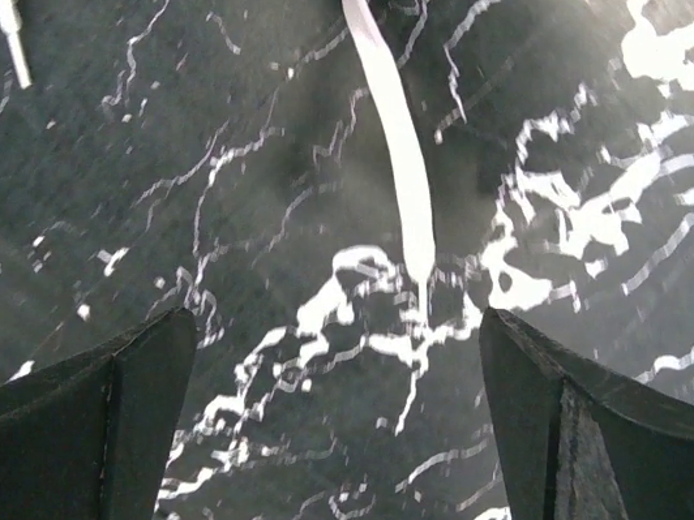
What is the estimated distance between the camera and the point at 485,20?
0.486ft

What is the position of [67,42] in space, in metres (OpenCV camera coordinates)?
(-0.087, -0.068, 0.176)

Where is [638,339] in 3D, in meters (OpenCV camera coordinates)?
(0.101, 0.027, 0.192)

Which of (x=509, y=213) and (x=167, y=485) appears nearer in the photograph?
(x=509, y=213)

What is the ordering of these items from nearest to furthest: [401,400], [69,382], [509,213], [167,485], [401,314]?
1. [69,382]
2. [509,213]
3. [401,314]
4. [401,400]
5. [167,485]

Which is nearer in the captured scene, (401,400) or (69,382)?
(69,382)

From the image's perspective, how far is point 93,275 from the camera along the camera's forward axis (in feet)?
0.745

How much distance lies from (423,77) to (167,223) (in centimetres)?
10.5

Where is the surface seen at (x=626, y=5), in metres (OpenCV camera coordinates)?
(0.071, -0.064, 0.139)

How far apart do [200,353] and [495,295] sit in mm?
124

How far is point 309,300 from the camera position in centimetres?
21.2

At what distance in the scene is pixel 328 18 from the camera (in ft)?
0.512

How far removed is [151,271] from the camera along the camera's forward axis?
220 millimetres

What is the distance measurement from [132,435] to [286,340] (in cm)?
11.9

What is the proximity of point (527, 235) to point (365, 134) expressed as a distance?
61 millimetres

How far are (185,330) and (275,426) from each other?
125mm

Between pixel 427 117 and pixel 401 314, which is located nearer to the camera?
pixel 427 117

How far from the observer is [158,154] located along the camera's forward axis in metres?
0.191

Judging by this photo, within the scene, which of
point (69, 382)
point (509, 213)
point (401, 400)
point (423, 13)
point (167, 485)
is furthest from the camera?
point (167, 485)

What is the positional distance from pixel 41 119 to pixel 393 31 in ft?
0.405

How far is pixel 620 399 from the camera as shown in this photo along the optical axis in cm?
8.1

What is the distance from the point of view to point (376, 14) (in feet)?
0.502

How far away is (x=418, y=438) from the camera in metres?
0.240
